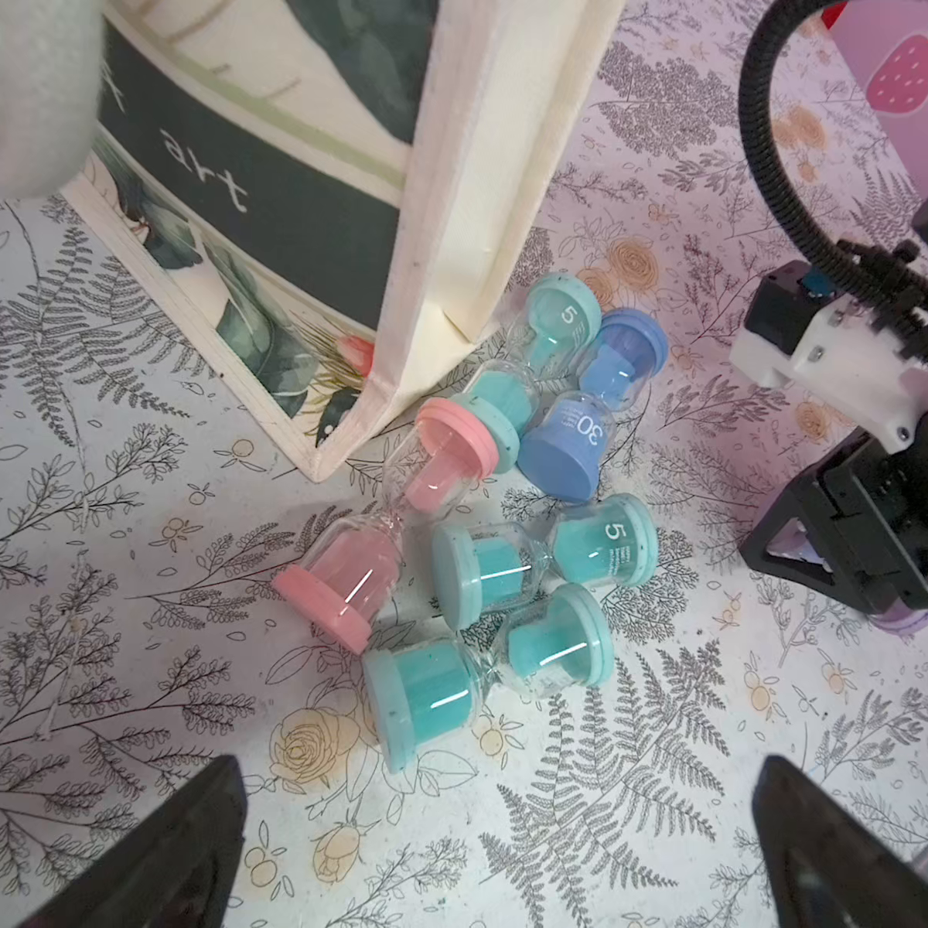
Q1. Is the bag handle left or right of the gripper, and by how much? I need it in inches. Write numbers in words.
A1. Left by four inches.

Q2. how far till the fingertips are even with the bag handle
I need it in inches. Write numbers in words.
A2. Two inches.

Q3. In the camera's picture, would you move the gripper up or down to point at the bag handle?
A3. Up.

